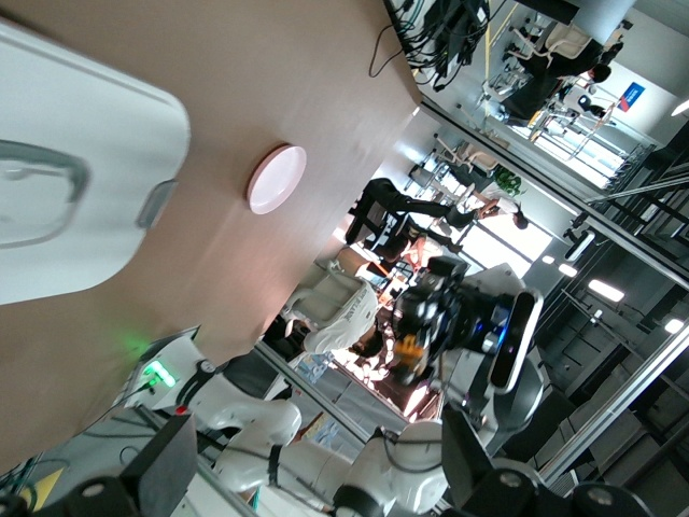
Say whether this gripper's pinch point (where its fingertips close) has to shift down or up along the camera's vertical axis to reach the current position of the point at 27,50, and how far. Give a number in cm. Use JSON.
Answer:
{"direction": "up", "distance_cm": 21.3}

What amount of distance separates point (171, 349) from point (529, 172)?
1.207 metres

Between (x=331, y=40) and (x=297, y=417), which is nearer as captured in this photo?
(x=331, y=40)

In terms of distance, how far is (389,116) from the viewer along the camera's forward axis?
1.378 m

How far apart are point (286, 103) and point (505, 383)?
2.209ft

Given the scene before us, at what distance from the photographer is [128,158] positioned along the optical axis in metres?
0.416

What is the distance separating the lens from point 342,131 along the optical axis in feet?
3.764

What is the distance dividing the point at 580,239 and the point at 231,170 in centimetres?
114.2

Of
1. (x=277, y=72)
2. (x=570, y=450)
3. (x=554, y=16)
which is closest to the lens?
(x=277, y=72)

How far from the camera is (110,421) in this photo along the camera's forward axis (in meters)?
1.188

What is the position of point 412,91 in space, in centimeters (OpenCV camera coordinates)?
(21.9, -58.1, 140.4)

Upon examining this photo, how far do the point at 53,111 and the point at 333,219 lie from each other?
4.195 ft

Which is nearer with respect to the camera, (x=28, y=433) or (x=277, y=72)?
(x=277, y=72)

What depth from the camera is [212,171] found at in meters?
0.776

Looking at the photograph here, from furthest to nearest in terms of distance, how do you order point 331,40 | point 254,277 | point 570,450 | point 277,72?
point 570,450
point 254,277
point 331,40
point 277,72

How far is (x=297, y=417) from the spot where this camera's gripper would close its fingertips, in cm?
88.8

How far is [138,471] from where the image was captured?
115 millimetres

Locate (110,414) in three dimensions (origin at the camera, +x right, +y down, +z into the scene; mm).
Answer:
(-608, 386, 1058)

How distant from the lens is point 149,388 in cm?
104.4

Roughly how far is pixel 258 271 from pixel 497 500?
48.75 inches

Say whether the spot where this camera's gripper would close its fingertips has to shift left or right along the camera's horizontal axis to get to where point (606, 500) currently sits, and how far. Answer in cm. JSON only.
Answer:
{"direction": "right", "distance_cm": 6.8}

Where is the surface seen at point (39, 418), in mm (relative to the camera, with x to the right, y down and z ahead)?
(-614, 309, 823)

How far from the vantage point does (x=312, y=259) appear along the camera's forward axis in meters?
1.702

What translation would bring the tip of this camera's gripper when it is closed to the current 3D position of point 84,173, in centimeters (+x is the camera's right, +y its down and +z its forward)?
(-23.5, -14.5, 22.1)

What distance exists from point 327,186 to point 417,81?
18.33 inches

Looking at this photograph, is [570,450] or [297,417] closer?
[297,417]

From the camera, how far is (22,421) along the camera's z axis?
0.781 metres
